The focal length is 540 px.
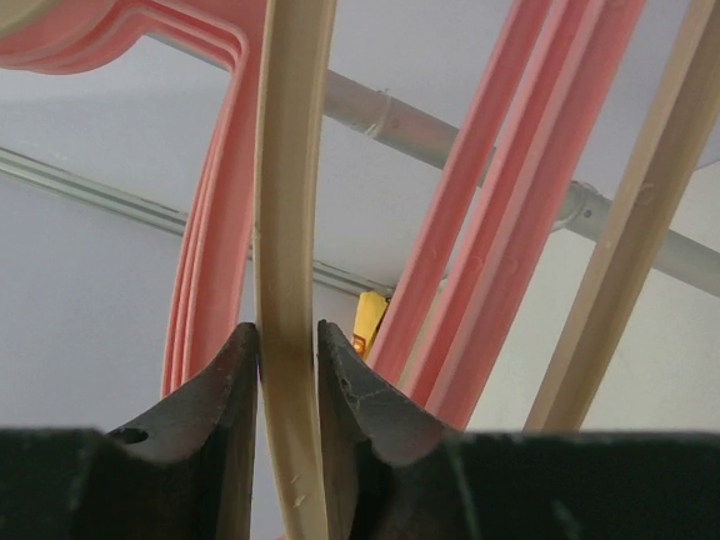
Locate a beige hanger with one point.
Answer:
(291, 156)

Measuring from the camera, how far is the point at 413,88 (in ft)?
1.744

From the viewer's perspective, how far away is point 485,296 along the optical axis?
20.0 cm

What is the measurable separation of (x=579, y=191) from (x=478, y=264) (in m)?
0.117

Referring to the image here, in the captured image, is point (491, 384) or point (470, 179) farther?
point (491, 384)

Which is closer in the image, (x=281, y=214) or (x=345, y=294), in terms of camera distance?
(x=281, y=214)

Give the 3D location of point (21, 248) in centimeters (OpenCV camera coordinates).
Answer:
(-52.4, -3.4, 77.8)

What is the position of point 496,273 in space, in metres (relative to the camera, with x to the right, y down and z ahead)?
(0.048, 0.001, 0.198)

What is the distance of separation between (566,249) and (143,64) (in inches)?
21.05

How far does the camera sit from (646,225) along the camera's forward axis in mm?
170

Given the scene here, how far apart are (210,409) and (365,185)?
63.8 centimetres

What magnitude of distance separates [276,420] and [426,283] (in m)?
0.127

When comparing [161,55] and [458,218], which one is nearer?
[458,218]

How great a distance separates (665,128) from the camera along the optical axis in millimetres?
161

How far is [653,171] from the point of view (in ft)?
0.543

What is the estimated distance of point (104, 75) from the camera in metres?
0.588

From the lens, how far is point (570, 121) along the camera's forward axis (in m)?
0.187

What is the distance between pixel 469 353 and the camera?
202mm
